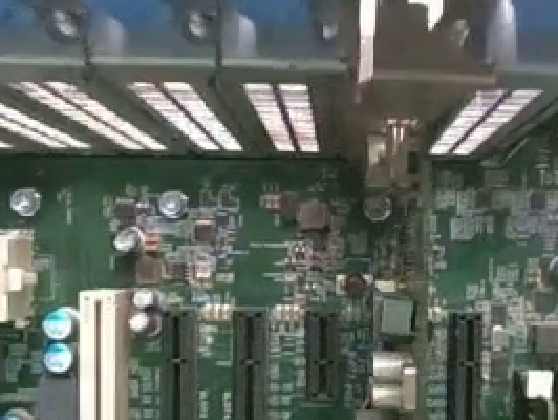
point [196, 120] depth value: 18.6 cm
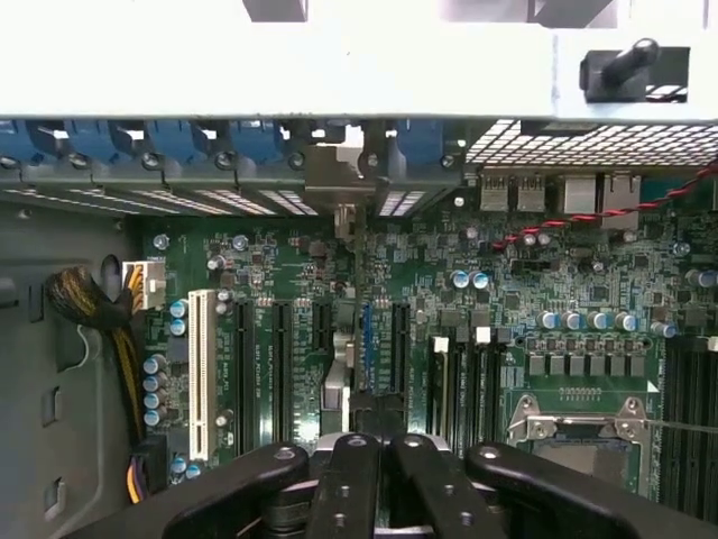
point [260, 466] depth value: 9.4 cm
